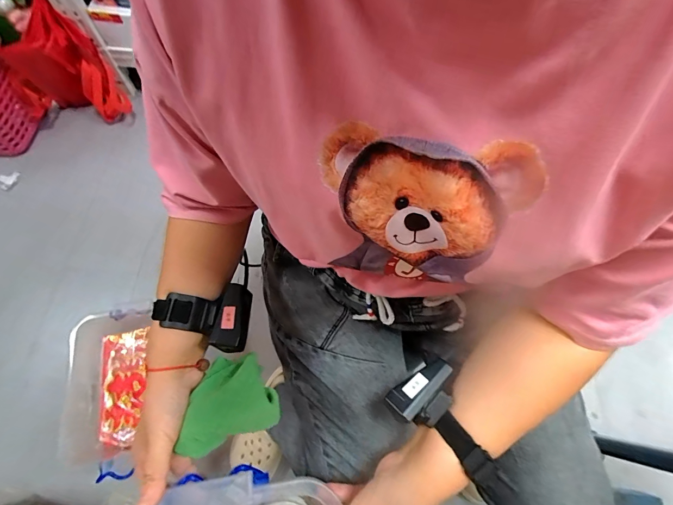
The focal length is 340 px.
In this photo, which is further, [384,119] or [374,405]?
[374,405]

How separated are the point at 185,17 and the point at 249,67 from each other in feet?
0.139

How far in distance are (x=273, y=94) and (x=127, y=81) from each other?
1.124 metres

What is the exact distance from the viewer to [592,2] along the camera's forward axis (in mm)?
134

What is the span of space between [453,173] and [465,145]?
17 mm

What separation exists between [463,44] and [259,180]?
0.503 ft

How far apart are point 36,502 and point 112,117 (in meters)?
0.997

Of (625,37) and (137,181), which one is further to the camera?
(137,181)

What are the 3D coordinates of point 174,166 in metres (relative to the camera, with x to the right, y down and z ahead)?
(-0.163, -0.087, 0.330)

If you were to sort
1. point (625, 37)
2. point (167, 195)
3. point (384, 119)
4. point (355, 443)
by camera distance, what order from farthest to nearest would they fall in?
point (355, 443) > point (167, 195) > point (384, 119) > point (625, 37)

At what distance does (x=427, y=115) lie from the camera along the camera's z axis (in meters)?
0.183

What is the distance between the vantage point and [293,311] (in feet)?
1.368

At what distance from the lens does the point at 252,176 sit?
0.250 m

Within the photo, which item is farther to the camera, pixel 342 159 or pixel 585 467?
pixel 585 467

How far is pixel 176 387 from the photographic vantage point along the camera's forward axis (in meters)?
0.341

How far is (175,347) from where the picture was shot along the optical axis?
34.4 cm

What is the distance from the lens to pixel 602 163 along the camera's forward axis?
167mm

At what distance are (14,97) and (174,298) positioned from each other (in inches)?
38.64

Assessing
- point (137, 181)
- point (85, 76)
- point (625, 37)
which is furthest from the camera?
point (137, 181)

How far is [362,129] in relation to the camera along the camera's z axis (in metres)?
0.202

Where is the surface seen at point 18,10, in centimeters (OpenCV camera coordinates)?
(-80.6, -61.4, 81.1)

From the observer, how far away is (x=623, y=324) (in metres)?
0.262

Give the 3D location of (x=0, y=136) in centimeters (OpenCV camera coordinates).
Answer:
(-88.7, -30.5, 85.2)
